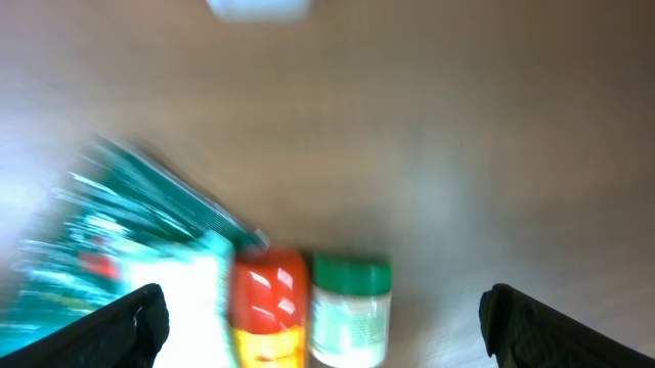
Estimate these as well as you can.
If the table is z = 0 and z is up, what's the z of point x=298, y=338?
4.9 centimetres
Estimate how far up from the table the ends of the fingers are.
20.5 centimetres
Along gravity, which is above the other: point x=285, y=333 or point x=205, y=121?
point x=285, y=333
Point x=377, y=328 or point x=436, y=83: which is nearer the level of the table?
point x=436, y=83
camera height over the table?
29.6 centimetres
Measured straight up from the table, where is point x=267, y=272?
5.1 centimetres
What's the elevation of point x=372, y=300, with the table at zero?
6.3 centimetres
